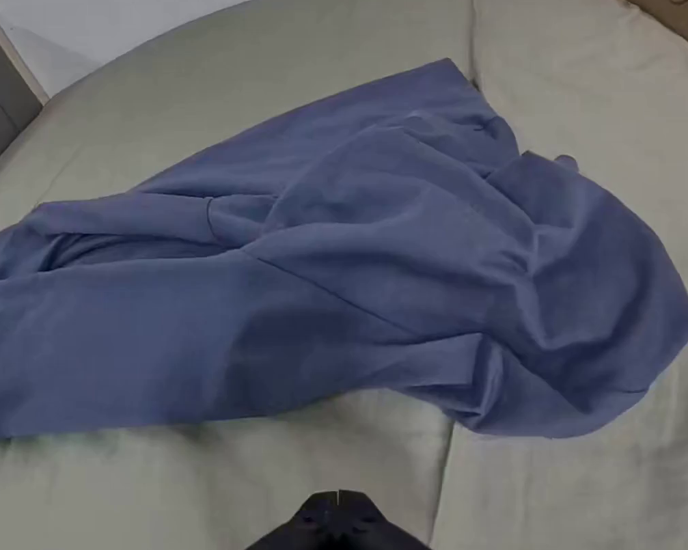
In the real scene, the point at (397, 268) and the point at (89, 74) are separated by 117.4 centimetres, point to point.
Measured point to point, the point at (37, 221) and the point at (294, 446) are 32.5 centimetres apart.
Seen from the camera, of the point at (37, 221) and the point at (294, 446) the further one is the point at (37, 221).
